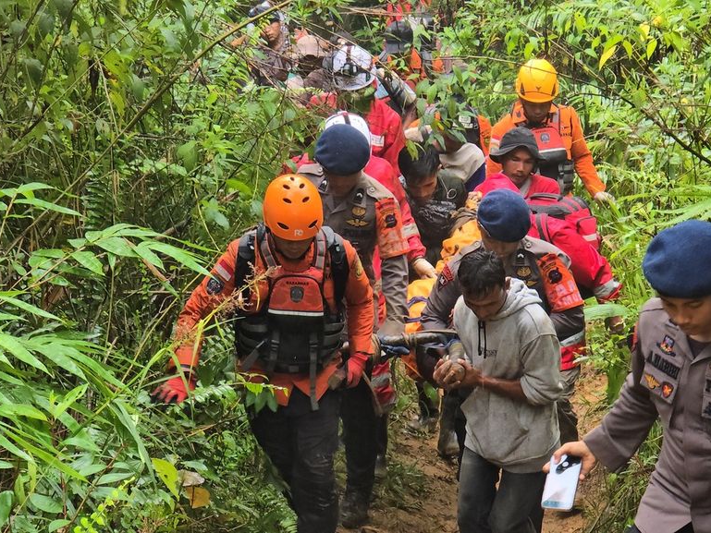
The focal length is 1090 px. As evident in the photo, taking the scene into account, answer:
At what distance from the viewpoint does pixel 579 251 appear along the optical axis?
679 cm

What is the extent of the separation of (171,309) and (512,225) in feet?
6.21

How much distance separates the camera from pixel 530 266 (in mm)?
5974

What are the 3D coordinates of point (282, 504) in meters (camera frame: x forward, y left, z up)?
(5.83, 0.39, -1.28)

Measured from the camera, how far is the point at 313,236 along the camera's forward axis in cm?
541

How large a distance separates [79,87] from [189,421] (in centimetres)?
192

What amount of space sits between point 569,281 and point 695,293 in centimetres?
256

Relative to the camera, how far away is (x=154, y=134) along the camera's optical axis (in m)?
6.28

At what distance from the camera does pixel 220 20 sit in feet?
20.6

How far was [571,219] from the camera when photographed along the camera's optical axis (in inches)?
283

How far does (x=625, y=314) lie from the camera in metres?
5.19

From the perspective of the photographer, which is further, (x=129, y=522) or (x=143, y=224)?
(x=143, y=224)

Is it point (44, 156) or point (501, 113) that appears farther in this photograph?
point (501, 113)

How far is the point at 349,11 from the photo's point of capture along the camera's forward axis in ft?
21.3

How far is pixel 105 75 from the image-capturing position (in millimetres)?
5953

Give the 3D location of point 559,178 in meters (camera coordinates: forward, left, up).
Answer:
(9.14, -1.73, 0.74)

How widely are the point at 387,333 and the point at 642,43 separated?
2415mm

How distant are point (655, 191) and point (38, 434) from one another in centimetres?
318

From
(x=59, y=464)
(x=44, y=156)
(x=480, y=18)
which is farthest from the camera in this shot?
(x=480, y=18)

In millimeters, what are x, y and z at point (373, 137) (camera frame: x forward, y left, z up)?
(9124, -156, 1087)

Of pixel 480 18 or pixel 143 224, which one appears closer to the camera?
pixel 143 224

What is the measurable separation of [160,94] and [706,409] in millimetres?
2970

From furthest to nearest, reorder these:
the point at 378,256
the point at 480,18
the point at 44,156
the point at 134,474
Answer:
1. the point at 480,18
2. the point at 378,256
3. the point at 44,156
4. the point at 134,474
